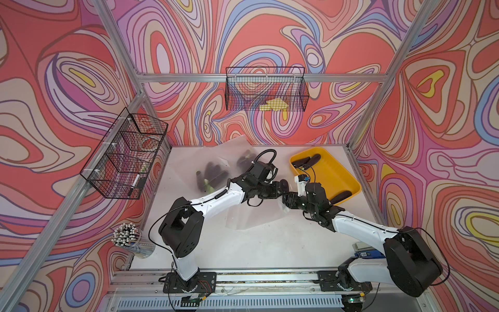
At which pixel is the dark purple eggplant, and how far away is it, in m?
(200, 182), 1.019 m
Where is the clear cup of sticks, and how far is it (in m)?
(128, 236), 0.693 m
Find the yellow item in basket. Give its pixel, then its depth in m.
(275, 104), 0.927 m
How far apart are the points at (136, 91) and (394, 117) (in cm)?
122.3
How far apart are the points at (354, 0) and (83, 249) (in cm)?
131.5
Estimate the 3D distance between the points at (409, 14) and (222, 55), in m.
0.764
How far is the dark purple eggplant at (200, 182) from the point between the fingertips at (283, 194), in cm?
45.3
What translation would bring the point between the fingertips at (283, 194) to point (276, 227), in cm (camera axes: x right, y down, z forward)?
-2.3, 16.3, 5.6
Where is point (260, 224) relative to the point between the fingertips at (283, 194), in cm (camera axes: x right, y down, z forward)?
-9.8, 15.0, 6.2
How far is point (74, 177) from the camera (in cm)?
60.5
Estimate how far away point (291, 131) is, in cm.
119.0
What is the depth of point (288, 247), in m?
0.839
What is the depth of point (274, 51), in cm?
85.3
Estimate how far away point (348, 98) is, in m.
1.025
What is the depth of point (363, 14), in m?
0.747
